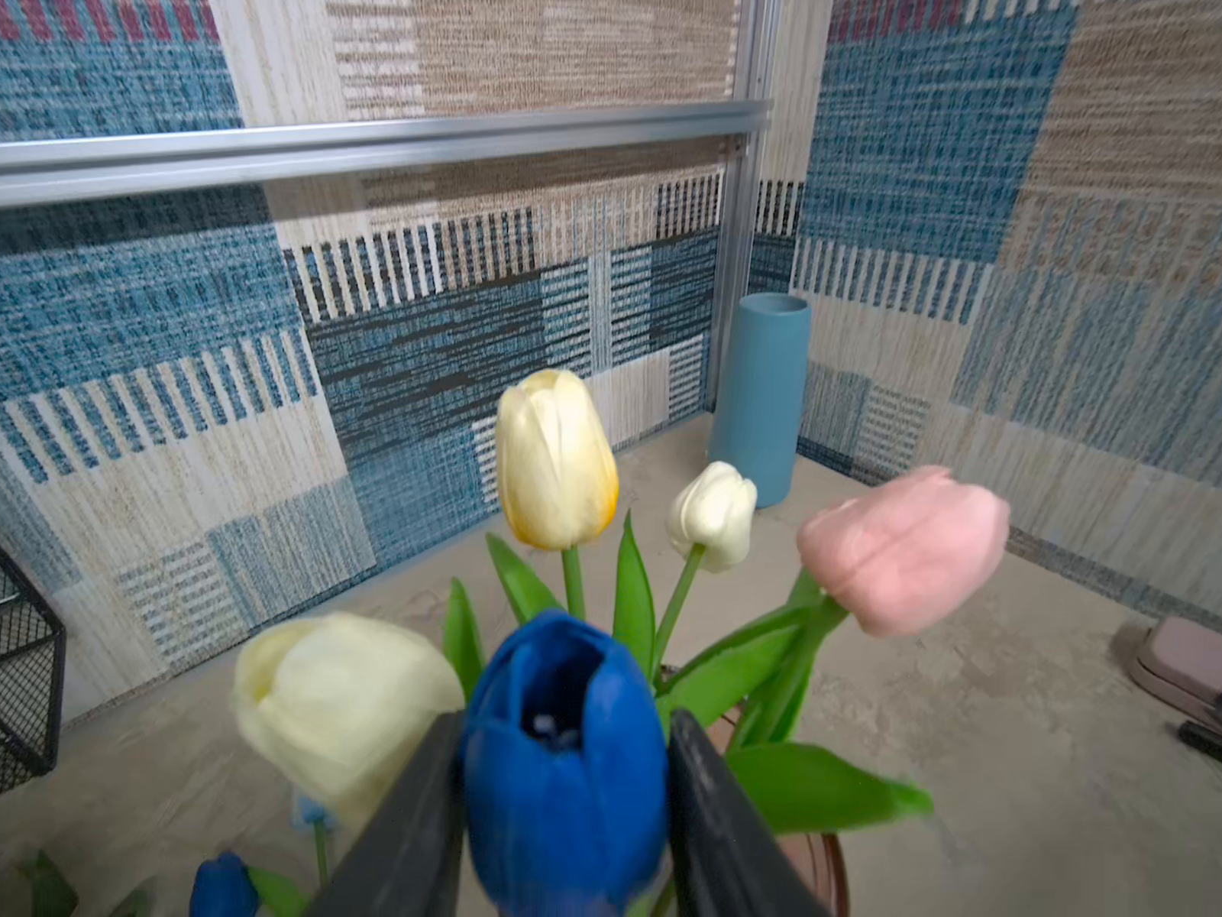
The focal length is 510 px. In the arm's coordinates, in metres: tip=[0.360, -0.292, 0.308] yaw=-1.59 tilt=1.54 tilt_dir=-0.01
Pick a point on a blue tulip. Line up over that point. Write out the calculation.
Blue tulip: pixel (562, 763)
Going straight down, the gripper lands at: (558, 740)
Offset right in the picture ≈ 0.002 m
Offset up in the picture ≈ -0.016 m
Picture right, in the arm's axes = (cos(yaw), sin(yaw)) = (cos(-1.59), sin(-1.59)) = (-0.019, -1.000)
Picture up, in the arm's axes = (-sin(yaw), cos(yaw)) = (1.000, -0.019)
Move = offset right * picture right + offset up * picture up = 0.002 * (-0.019, -1.000) + (-0.016) * (1.000, -0.019) = (-0.016, -0.002) m
Goal = tip + move = (0.360, -0.292) + (-0.016, -0.002) = (0.344, -0.294) m
Distance to move = sqrt((-0.016)^2 + (-0.002)^2) = 0.016 m
Lined up to begin with (within 0.02 m)? 0.016 < 0.02, so yes
